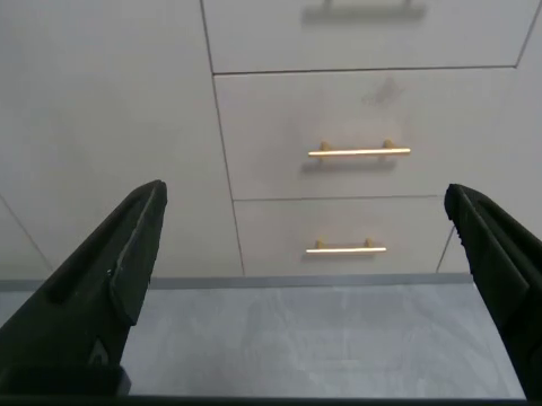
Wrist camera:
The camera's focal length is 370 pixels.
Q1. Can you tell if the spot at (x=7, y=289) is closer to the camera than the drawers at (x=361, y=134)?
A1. No

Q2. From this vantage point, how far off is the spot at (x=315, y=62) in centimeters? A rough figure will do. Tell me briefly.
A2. Depth: 51cm.

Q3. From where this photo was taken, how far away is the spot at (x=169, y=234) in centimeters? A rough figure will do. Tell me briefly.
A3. Approximately 77cm.

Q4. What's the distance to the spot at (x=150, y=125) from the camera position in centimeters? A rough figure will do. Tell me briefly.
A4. It's about 58cm away.

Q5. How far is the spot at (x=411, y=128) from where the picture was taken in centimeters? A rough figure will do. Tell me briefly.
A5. Roughly 57cm from the viewpoint.

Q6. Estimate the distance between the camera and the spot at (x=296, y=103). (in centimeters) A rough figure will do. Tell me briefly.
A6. Maybe 55cm.

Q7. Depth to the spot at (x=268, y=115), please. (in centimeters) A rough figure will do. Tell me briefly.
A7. About 57cm.

